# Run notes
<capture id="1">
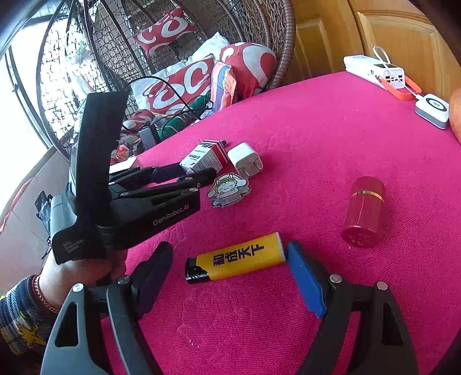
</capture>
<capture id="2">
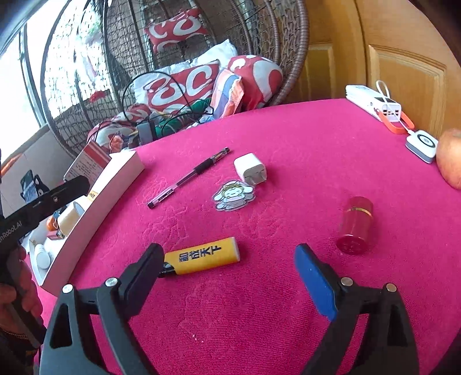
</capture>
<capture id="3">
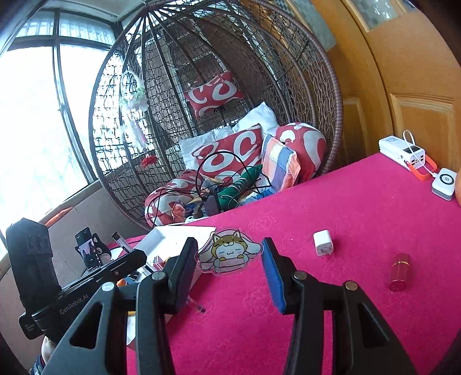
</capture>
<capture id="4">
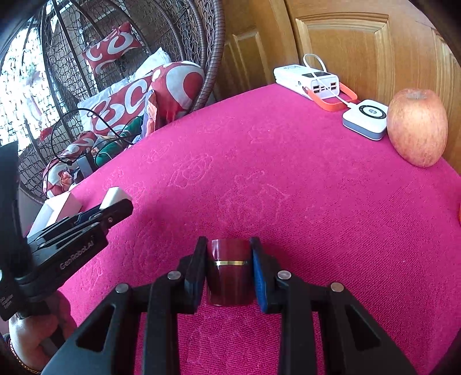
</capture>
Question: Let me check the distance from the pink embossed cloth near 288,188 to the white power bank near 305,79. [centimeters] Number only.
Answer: 21

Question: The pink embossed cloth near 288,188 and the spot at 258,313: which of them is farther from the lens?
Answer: pink embossed cloth near 288,188

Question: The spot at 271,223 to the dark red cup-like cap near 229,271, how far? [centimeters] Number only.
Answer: 6

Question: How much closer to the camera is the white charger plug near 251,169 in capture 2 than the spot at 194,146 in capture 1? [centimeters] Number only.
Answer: 11

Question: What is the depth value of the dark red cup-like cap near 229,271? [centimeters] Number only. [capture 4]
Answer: 9

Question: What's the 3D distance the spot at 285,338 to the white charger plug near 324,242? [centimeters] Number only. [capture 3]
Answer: 14

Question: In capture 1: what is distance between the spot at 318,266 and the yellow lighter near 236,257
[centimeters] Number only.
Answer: 6

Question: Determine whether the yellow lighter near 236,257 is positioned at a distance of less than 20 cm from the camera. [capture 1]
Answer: yes

